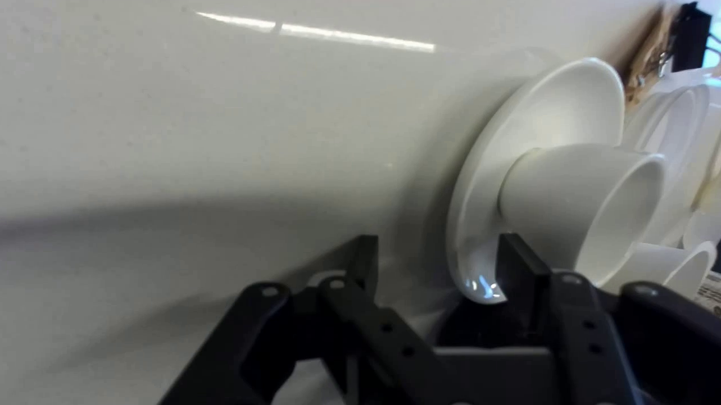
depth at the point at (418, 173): 16cm
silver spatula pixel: no silver spatula visible
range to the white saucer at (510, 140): 18cm
